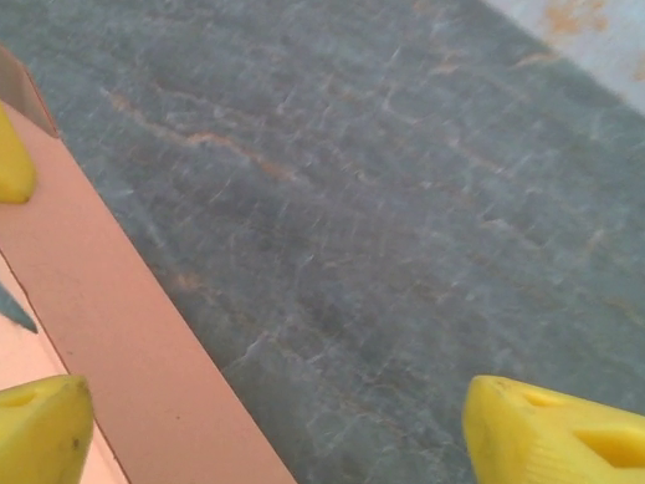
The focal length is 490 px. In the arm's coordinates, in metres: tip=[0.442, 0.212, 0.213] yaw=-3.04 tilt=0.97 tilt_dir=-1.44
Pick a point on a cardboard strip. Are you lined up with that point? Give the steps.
Cardboard strip: pixel (195, 458)
Spot straight below the gripper: (292, 459)
Offset right in the picture: about -0.021 m
Offset up in the picture: about -0.009 m
Picture right, in the arm's axes = (cos(yaw), sin(yaw)) = (cos(-3.04), sin(-3.04)) = (-0.995, -0.101)
Picture up, in the arm's axes = (-sin(yaw), cos(yaw)) = (0.101, -0.995)
Move = offset right * picture right + offset up * picture up = -0.021 * (-0.995, -0.101) + (-0.009) * (0.101, -0.995) = (0.020, 0.011) m
Target = tip + move = (0.442, 0.212) + (0.020, 0.011) = (0.462, 0.223) m
Length of the move = sqrt(0.020^2 + 0.011^2) = 0.023 m
Lined up (within 0.02 m)? 0.023 >= 0.02, so no
